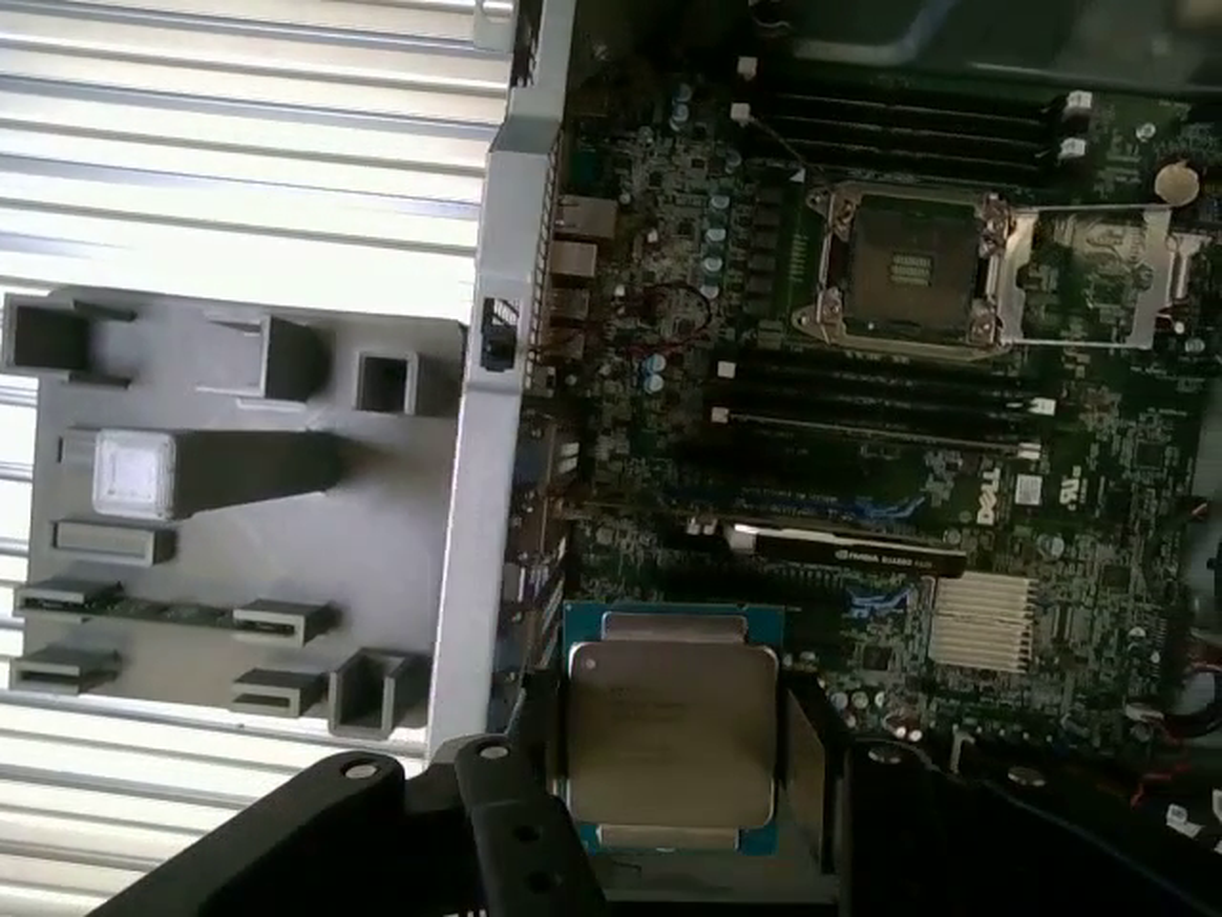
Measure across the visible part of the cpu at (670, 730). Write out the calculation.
True size ≈ 5.0 cm
Edge pixels: (667, 849), (674, 606)
Apparent size = √((674 - 667)² + (849 - 606)²) = 243 px
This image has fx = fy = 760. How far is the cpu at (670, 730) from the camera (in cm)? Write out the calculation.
Distance = focal length · true size / apparent size = 760 · 5.0 / 243 = 15.6 cm
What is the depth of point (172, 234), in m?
0.383
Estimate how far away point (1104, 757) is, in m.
0.354
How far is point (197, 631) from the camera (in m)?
0.362
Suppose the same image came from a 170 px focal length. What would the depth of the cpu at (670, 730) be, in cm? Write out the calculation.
Distance = focal length · true size / apparent size = 170 · 5.0 / 243 = 3.5 cm
